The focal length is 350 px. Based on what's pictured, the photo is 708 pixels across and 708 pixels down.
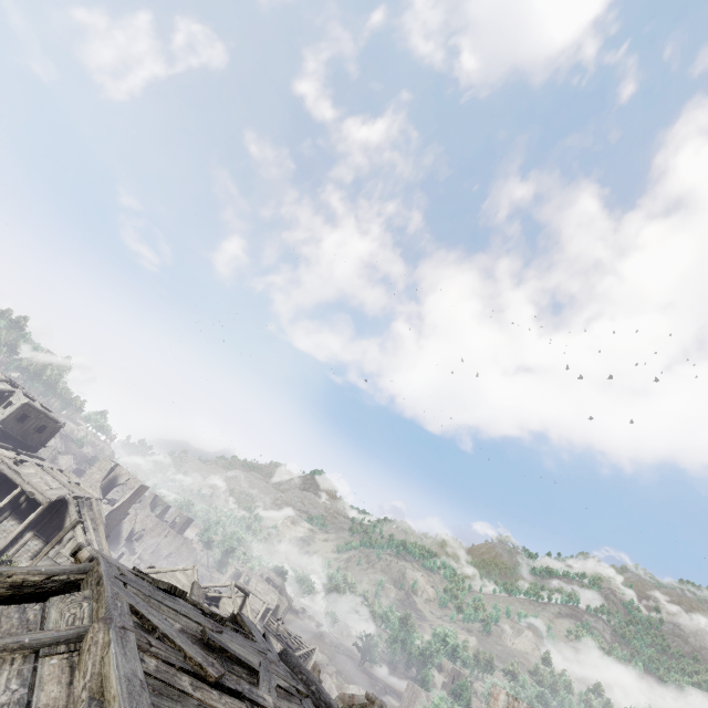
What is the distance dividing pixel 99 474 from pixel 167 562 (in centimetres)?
3300

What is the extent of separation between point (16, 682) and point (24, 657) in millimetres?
445

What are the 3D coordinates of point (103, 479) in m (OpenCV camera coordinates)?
(-33.44, 16.76, 47.25)

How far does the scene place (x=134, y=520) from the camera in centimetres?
7025

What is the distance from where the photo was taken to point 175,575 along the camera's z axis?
3275 cm

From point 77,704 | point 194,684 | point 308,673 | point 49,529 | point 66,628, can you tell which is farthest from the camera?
point 49,529

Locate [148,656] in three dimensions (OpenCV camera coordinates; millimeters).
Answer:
(-2803, 4133, 4836)

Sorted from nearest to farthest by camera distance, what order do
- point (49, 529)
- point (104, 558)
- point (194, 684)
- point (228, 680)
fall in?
point (194, 684)
point (228, 680)
point (104, 558)
point (49, 529)

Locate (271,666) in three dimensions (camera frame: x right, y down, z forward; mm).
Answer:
(-1758, 6666, 7551)

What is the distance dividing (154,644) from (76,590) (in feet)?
8.43

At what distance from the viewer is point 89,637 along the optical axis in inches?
178

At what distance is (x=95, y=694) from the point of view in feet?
12.4

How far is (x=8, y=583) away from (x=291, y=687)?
557cm

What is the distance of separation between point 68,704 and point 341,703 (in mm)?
32459

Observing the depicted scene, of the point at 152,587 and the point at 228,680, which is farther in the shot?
the point at 152,587

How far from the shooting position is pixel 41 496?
90.5 ft

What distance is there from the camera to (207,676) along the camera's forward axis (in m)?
5.18

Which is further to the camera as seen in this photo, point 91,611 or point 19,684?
point 91,611

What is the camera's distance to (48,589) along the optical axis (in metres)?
6.16

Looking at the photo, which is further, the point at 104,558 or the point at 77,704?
the point at 104,558

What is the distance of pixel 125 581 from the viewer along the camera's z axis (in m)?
6.44

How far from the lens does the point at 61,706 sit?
360 cm

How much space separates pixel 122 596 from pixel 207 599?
47.7 m
